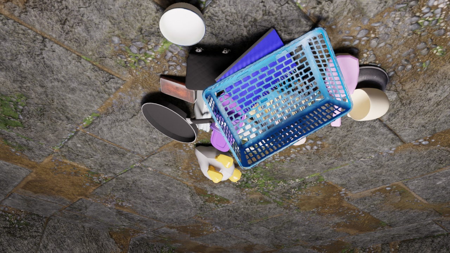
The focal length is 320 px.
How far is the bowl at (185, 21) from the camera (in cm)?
83.3
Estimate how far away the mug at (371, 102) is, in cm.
99.2
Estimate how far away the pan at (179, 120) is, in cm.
112.7
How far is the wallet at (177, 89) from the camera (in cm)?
106.0
